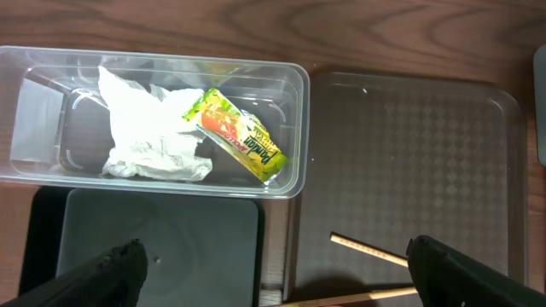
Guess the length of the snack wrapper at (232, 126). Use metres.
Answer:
Estimated 0.131 m.
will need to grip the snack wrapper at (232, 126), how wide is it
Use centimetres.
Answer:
roughly 5.6 cm
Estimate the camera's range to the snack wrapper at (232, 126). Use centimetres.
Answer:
Roughly 34.8 cm.
